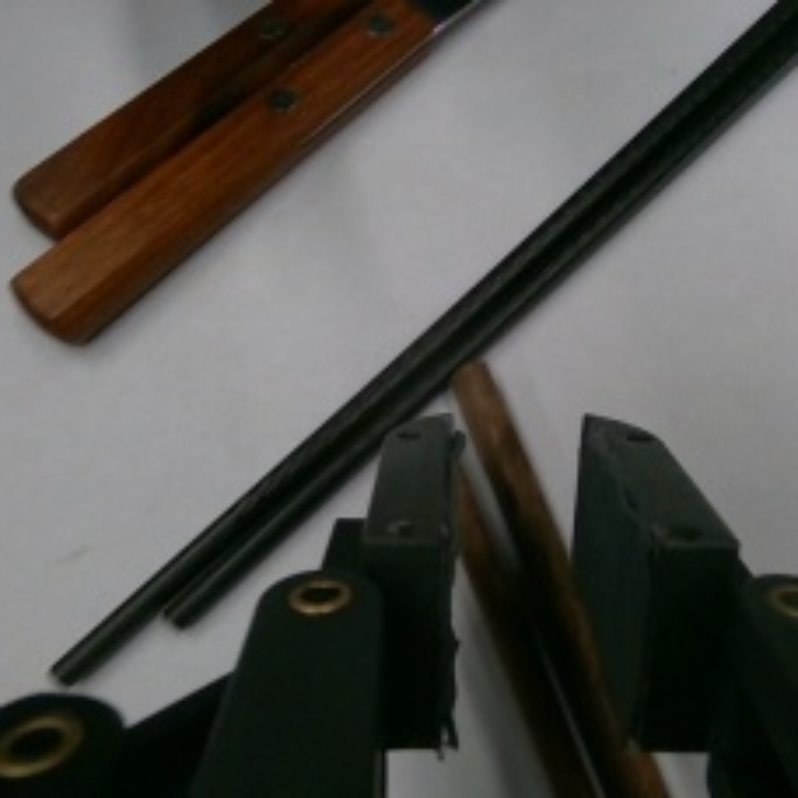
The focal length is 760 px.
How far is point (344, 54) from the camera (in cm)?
15.3
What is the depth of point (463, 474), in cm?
12.9
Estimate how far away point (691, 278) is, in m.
0.142
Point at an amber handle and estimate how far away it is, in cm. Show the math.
Pixel: (159, 218)
Opposite edges: (204, 134), (254, 197)
Size in the image = √((254 - 204)² + (197 - 134)²) = 80 px
True size ≈ 1.5 cm
Depth = focal length × true size / size in the image = 760 × 1.5 / 80 = 14.2 cm
